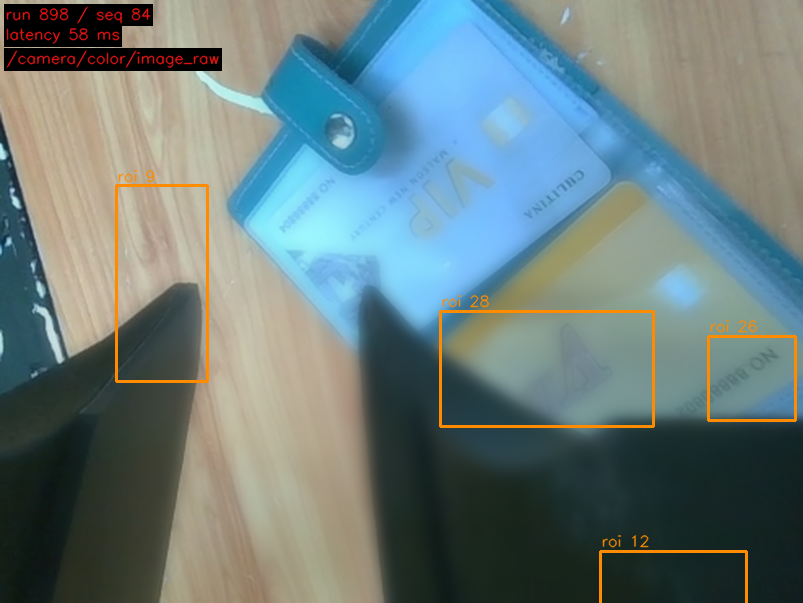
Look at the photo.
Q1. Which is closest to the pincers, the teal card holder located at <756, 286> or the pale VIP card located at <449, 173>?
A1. pale VIP card

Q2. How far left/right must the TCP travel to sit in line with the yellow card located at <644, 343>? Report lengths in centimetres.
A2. right by 8.6

